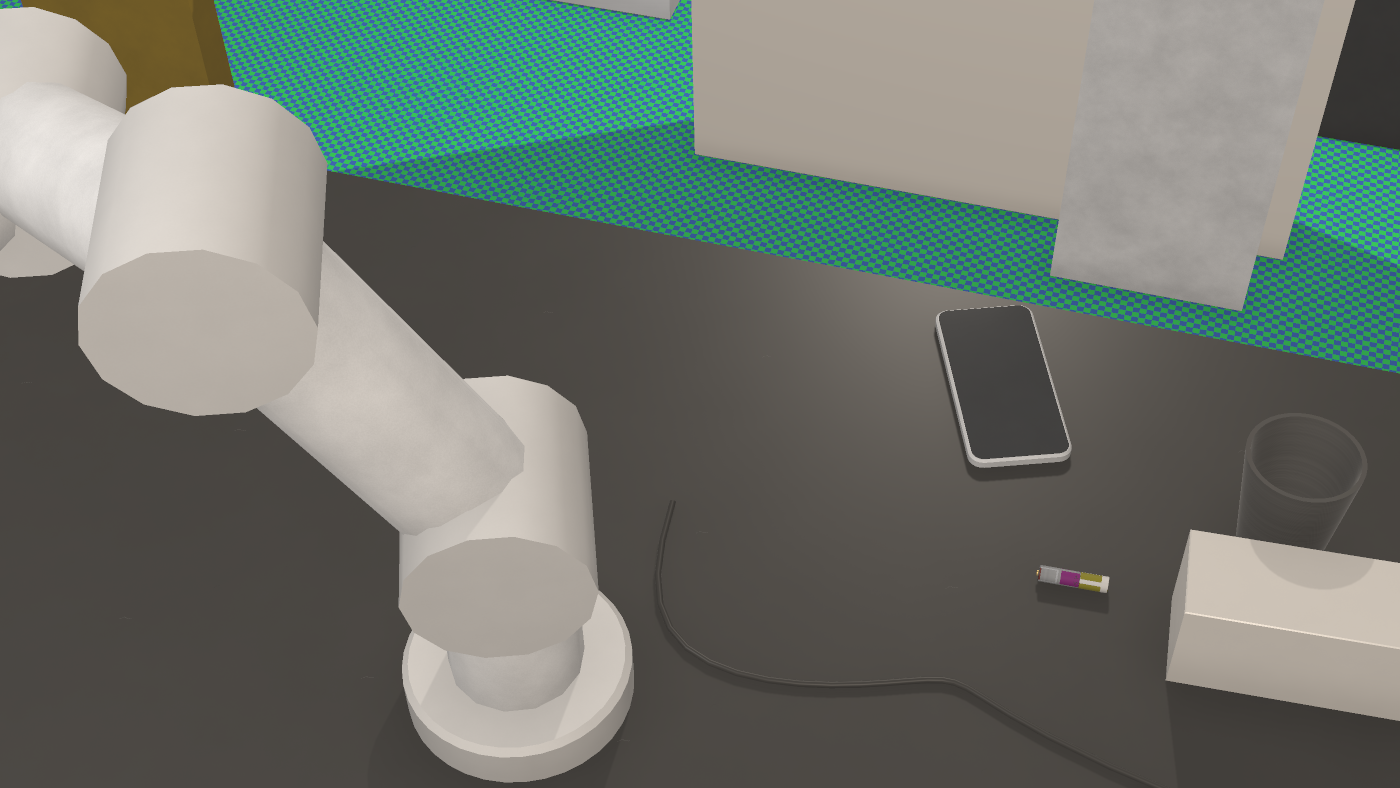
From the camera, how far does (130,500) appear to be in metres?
1.291

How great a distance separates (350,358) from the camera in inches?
36.31

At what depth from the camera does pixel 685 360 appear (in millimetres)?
1371

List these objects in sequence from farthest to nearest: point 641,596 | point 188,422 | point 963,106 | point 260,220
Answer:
point 963,106, point 188,422, point 641,596, point 260,220

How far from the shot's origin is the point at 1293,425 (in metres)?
1.202

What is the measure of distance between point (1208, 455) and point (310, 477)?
1.985ft

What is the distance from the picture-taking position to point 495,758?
3.661 feet

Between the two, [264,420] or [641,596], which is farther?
[264,420]

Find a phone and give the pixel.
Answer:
(1002,387)

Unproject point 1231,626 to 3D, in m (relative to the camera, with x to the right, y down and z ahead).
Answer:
(0.310, 0.136, 1.128)

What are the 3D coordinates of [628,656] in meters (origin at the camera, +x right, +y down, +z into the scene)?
(-0.043, 0.157, 1.158)

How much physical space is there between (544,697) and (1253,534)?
1.479 feet

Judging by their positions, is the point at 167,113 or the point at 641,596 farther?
the point at 641,596

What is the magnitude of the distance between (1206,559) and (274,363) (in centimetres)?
57.8

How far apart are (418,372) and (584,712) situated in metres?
0.271

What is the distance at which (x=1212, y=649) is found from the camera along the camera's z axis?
1.147m

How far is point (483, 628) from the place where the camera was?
1041mm

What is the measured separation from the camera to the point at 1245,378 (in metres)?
1.350
